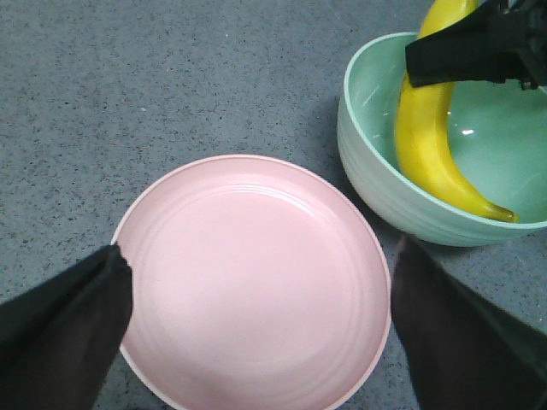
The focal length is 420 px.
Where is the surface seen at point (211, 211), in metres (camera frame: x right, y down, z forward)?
(-0.049, 0.020, 0.327)

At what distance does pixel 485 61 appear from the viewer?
0.267 m

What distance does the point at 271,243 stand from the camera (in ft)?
1.064

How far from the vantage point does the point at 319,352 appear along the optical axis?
0.929ft

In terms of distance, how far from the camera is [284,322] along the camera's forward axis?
29.1cm

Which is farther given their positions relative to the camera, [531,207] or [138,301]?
[531,207]

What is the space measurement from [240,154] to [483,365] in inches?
11.10

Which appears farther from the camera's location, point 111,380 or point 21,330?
point 111,380

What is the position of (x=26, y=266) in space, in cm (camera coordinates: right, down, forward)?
(-16.6, 5.4, 28.3)

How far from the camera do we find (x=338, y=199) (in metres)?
0.338

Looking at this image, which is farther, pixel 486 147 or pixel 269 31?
pixel 269 31

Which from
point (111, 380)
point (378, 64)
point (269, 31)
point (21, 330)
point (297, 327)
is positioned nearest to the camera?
point (21, 330)

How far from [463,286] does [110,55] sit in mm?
416

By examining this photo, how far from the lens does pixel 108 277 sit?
0.090m

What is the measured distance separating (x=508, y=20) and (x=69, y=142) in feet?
1.061

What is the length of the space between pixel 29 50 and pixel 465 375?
1.467 feet

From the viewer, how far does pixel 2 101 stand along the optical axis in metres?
0.358

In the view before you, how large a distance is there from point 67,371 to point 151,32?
17.04 inches

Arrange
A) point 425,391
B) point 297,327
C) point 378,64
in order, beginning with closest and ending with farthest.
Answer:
point 425,391 → point 297,327 → point 378,64

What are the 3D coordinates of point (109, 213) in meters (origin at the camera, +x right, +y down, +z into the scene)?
(-0.124, 0.021, 0.317)

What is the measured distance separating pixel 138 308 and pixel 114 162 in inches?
5.19

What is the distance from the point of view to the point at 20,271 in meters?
0.280

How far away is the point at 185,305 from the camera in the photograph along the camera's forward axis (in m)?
0.284
